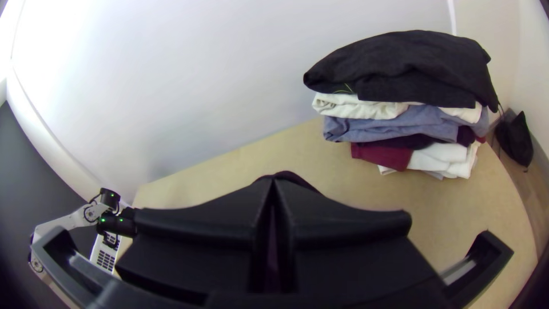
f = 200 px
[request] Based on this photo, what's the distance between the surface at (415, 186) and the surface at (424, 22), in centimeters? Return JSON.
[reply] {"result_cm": 53.0}
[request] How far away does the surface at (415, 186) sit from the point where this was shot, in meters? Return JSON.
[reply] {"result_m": 0.278}
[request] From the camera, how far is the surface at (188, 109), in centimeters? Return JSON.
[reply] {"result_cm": 59.9}
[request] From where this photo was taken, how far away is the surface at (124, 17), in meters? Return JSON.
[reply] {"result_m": 0.372}
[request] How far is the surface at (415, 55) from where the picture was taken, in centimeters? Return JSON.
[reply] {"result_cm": 20.2}
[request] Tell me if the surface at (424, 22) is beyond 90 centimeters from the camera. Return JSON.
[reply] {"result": false}
